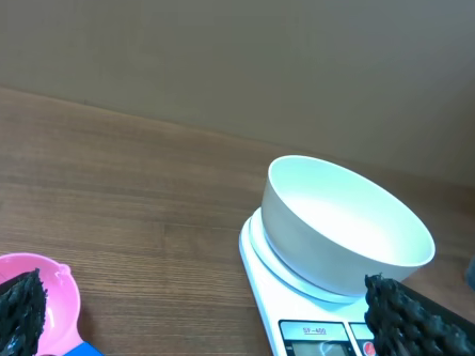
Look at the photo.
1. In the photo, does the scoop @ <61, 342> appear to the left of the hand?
Yes.
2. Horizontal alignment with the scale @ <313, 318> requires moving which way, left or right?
Right.
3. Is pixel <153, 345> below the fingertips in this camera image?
Yes.
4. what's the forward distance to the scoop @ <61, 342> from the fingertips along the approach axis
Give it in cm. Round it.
About 8 cm.
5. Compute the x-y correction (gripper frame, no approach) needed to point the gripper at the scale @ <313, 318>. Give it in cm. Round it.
9 cm right, 18 cm down.
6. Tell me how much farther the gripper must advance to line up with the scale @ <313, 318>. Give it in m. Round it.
About 0.15 m.
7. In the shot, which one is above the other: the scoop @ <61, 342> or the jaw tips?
The jaw tips.
